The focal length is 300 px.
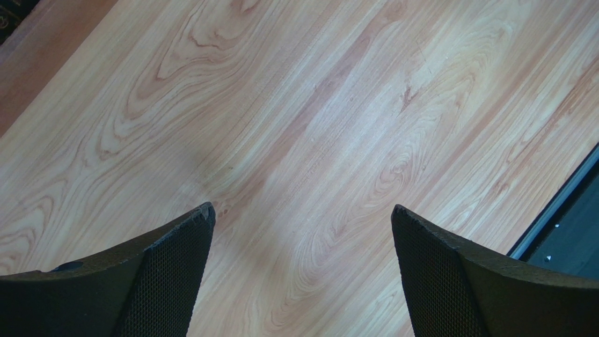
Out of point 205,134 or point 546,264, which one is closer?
point 205,134

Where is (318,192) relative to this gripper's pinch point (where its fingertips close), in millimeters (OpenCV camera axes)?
(14, 0, 128)

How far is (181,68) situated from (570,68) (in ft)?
1.22

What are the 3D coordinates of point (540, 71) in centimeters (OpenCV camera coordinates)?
(23.5, -9.9, 29.8)

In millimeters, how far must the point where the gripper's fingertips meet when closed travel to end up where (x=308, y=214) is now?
131

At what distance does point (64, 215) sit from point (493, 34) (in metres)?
0.41

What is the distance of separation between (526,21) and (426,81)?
0.12 m

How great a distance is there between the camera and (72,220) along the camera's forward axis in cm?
24.2

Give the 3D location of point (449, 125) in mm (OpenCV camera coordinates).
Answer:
(139, -44, 289)

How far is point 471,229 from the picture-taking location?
314 mm

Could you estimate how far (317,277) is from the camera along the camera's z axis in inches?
11.47

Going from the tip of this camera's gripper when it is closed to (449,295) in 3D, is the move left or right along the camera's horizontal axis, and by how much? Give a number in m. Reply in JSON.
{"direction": "right", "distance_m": 0.044}

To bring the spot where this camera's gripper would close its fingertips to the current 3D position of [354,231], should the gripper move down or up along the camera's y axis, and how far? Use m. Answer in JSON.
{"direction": "down", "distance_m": 0.039}

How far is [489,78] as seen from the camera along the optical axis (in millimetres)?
289

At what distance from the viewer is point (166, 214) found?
0.835ft

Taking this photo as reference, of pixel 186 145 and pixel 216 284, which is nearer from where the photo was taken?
pixel 186 145

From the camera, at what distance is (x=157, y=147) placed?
0.24 meters

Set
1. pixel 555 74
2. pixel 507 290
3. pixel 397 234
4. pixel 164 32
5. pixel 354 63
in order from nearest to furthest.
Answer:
pixel 507 290, pixel 397 234, pixel 164 32, pixel 354 63, pixel 555 74

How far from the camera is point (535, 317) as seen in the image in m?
0.06

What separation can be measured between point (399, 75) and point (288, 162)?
0.13 m

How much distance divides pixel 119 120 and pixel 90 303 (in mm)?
211

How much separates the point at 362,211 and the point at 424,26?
0.18 m

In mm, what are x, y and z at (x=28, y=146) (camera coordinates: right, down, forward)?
(-207, -19, 226)

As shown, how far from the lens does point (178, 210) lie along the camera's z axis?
256 millimetres

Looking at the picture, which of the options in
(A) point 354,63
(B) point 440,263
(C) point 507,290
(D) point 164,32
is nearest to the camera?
(C) point 507,290

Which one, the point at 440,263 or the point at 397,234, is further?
the point at 397,234

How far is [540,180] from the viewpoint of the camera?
32.1cm
